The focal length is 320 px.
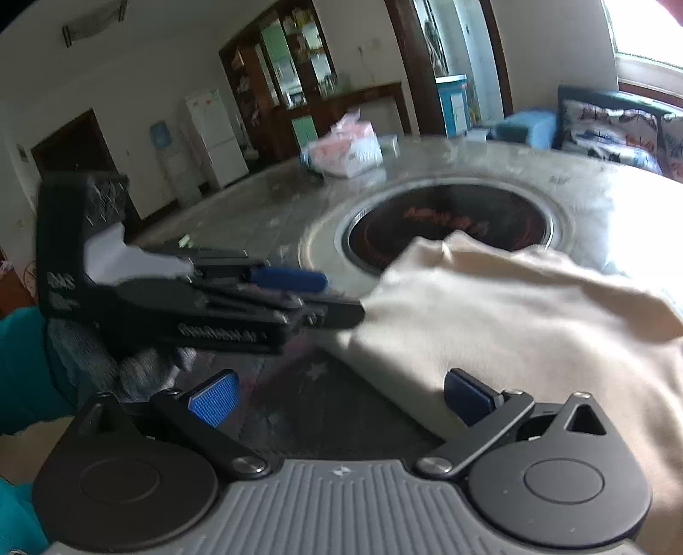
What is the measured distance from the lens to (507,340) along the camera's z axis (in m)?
0.162

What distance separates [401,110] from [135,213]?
3.751m

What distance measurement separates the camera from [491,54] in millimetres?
2876

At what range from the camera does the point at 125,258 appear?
0.533ft

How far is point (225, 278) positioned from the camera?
0.706 feet

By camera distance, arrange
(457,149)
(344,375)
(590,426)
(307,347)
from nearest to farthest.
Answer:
(590,426)
(344,375)
(307,347)
(457,149)

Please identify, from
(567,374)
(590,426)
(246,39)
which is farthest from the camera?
(246,39)

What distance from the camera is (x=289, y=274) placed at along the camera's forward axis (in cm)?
23.1

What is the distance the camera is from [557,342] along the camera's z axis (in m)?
0.146

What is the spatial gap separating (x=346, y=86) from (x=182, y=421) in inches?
124.20

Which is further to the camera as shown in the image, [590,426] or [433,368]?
[433,368]

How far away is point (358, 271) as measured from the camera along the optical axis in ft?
0.992

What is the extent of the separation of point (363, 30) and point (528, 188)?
268.7 centimetres

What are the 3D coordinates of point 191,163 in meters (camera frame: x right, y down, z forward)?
(-2.132, -1.877, 3.875)

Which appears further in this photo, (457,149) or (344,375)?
(457,149)

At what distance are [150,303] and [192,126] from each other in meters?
4.382

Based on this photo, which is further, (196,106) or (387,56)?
(196,106)

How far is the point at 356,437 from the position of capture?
0.549 feet

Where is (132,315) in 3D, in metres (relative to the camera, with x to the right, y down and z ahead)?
(-0.094, 0.009, 0.120)

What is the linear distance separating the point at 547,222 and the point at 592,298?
0.503 feet

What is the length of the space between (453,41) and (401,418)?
4676 millimetres

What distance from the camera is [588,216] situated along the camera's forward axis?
0.879 feet

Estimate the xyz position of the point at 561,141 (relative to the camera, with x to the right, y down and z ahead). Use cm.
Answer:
(117.7, -82.4, 124.2)
